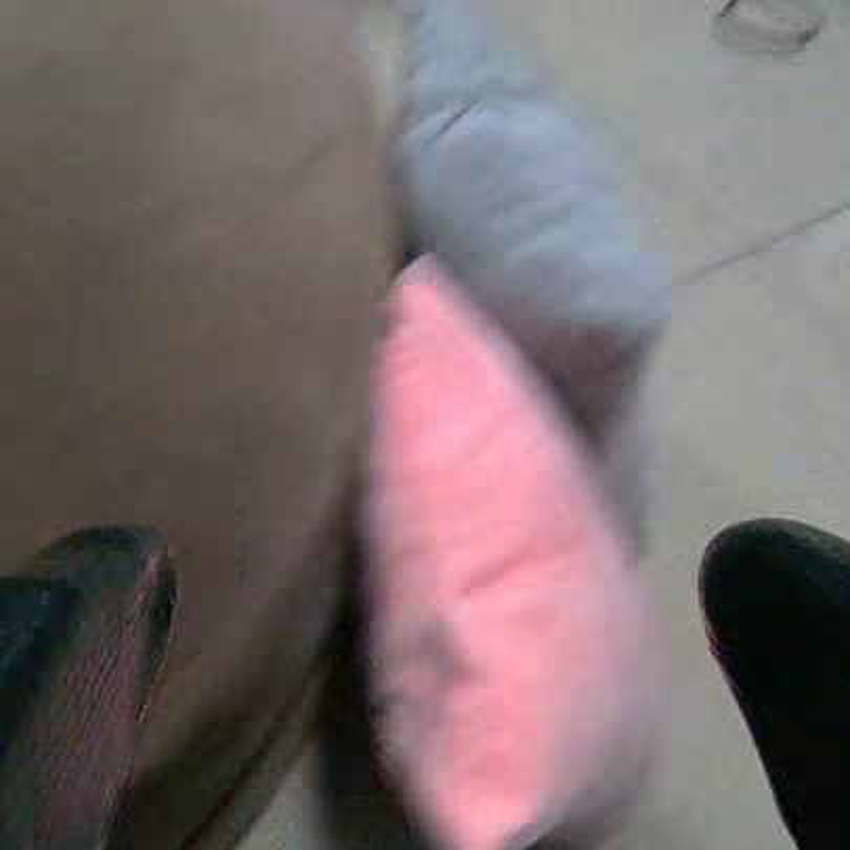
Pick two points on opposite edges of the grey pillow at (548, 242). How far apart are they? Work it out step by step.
True size ~ 9.8 cm
Endpoints: (476, 297), (617, 191)
Size in pixels = sqrt((617 - 476)**2 + (297 - 191)**2) = 176 px
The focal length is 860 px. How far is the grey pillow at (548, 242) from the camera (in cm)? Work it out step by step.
Depth = focal length * true size / size in pixels = 860 * 9.8 / 176 = 47.9 cm
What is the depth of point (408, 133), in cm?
48.6
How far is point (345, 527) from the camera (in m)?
0.399
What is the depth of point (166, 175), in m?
0.394
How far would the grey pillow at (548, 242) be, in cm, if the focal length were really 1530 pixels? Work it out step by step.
Depth = focal length * true size / size in pixels = 1530 * 9.8 / 176 = 85.2 cm
